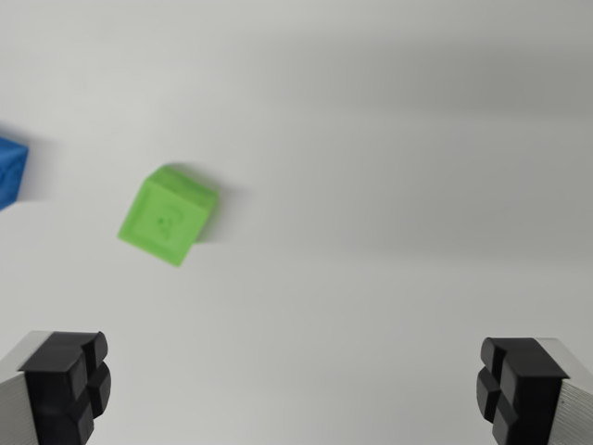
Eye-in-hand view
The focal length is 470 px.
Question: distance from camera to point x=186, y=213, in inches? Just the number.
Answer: 14.5

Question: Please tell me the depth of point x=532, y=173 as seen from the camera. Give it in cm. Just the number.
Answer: 41.8

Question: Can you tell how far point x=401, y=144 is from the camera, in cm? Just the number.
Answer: 40.6

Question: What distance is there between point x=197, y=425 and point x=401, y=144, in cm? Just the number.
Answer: 35.5

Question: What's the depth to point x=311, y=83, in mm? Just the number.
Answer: 388

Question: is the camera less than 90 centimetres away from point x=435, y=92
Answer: Yes

